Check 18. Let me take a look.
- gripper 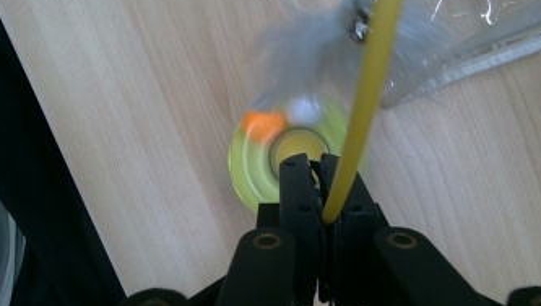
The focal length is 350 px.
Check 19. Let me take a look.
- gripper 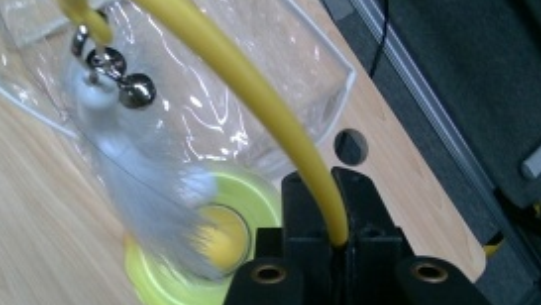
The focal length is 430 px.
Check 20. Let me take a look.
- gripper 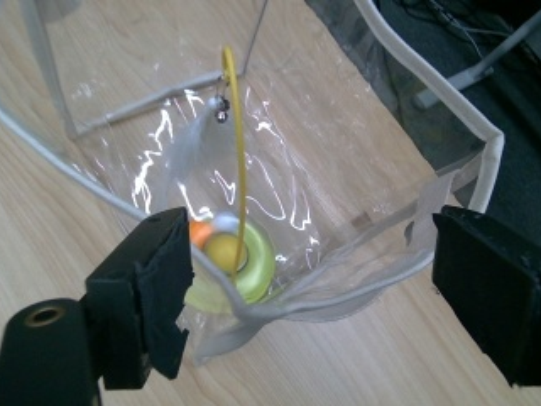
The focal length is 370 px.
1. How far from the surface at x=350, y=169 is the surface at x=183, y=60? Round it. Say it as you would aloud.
Twenty-three centimetres.
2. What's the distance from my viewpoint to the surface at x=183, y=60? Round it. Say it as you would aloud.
Forty-one centimetres.
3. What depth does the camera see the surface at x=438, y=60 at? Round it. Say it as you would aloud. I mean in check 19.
One hundred fifty-two centimetres.
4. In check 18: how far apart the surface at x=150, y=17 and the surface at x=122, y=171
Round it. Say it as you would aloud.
Eleven centimetres.
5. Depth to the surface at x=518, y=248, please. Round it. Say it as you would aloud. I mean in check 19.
One hundred forty-five centimetres.
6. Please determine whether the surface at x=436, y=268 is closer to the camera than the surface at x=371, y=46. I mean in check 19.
Yep.
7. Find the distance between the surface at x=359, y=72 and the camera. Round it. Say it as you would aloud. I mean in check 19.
Fifty-eight centimetres.
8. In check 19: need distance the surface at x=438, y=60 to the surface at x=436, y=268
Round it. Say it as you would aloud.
One hundred sixty centimetres.
